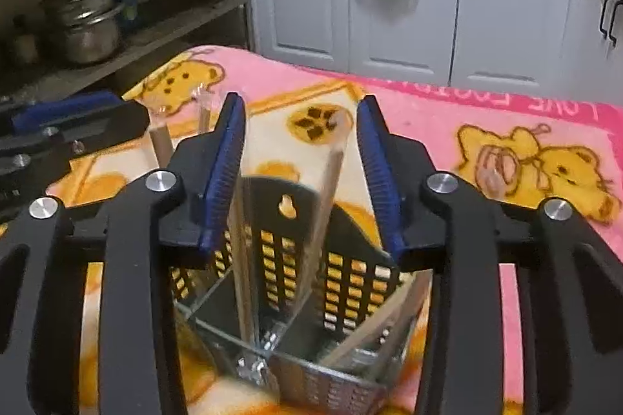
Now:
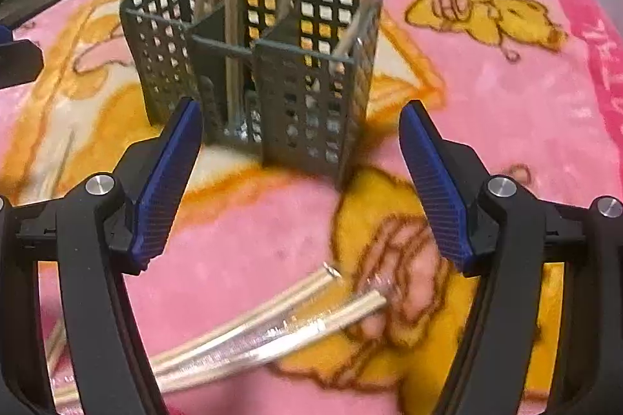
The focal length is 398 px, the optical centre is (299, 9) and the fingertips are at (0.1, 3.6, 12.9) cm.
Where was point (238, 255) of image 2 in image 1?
out of view
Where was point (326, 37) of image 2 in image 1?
[354, 310]
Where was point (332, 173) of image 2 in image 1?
out of view
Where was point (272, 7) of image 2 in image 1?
[291, 273]
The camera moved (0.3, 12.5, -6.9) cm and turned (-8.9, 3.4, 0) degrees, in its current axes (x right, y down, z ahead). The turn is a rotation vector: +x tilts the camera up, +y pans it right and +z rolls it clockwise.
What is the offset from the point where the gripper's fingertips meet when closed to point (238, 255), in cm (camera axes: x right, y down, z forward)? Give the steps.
Match in image 1: out of view, so can't triangulate
Depth ≈ 20.7 cm
Right of the camera ≈ -3.8 cm
Down from the camera ≈ 15.1 cm
Offset = (right, down, depth) − fingertips = (-3.8, 15.1, 20.7) − (0.1, 3.6, 12.9) = (-3.9, 11.5, 7.8) cm
Between the fingers? no
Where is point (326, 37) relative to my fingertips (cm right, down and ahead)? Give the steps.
Match in image 1: (354, 310)
Lens distortion: too large to triangulate
Depth ≈ 29.5 cm
Right of the camera = (x − centre x) × depth / focal length = (326 − 299) × 29.5 / 398 = 2.0 cm
Down from the camera = (y − centre y) × depth / focal length = (37 − 9) × 29.5 / 398 = 2.1 cm
Offset = (right, down, depth) − fingertips = (2.0, 2.1, 29.5) − (0.1, 3.6, 12.9) = (1.9, -1.5, 16.6) cm
Between the fingers? no
